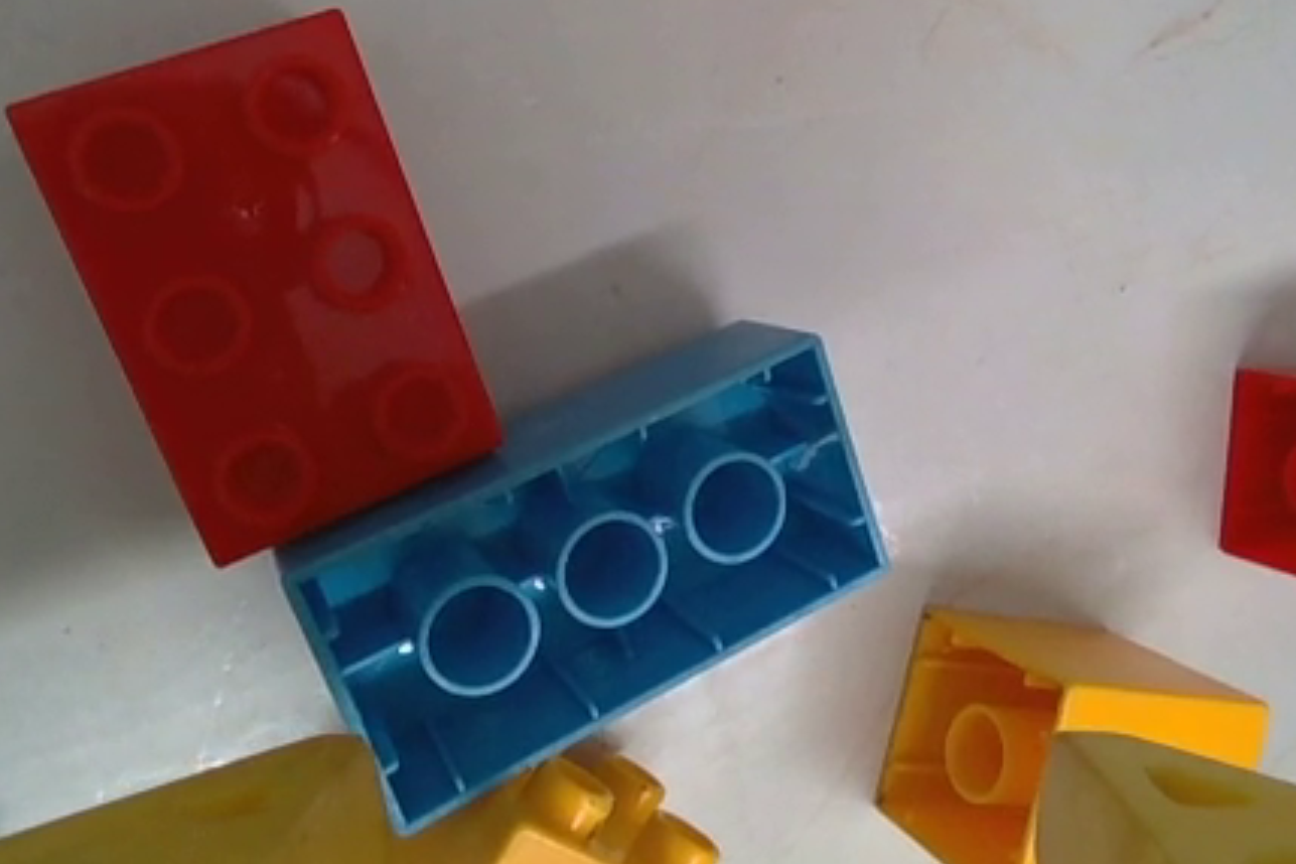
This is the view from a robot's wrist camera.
Which side edge of the image is the red lego located at (222, 182) not close to, left or right?
right
If the photo is cropped starting at the upper edge, would the light blue lego located at (666, 515) be removed before the red lego located at (222, 182)?
no
Scanning this image left to right, as in English, would you reach the red lego located at (222, 182) before or after the centre?
before
